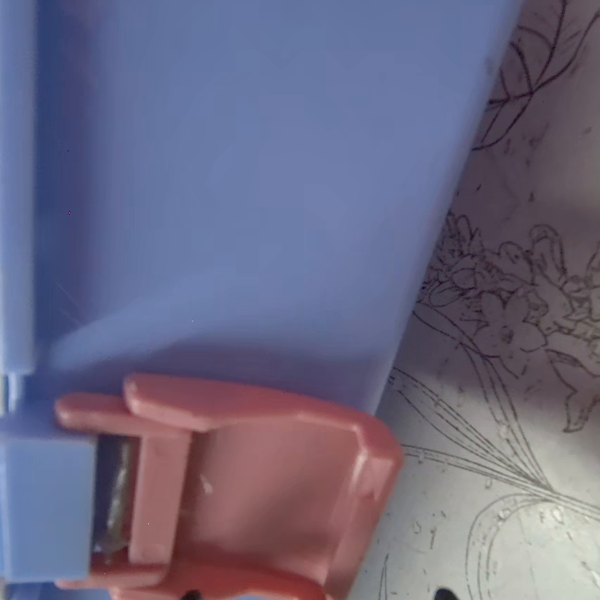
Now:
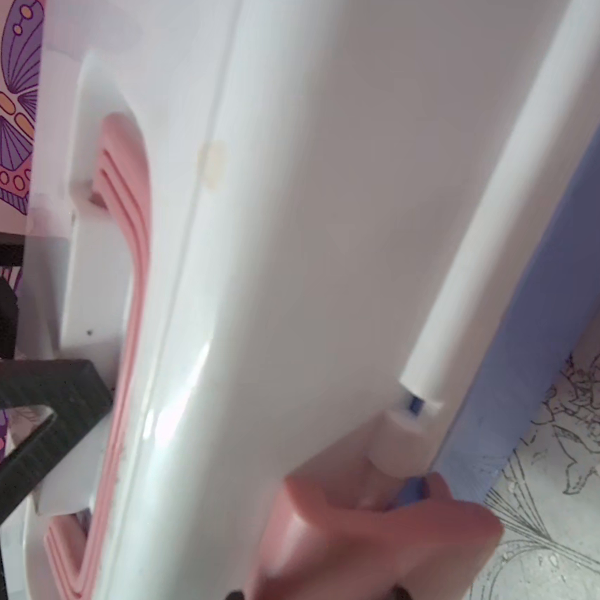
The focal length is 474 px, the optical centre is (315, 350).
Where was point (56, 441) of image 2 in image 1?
moved
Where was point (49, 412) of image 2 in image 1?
moved
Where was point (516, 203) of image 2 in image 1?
moved
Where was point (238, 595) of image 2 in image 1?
moved
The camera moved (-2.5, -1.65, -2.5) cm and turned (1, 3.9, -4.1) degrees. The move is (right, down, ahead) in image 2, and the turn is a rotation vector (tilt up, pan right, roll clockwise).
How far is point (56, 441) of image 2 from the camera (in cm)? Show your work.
In image 1: it moved, so can't triangulate
Estimated depth ≈ 13.3 cm
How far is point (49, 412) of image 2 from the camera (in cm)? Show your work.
In image 1: it moved, so can't triangulate
Estimated depth ≈ 13.2 cm
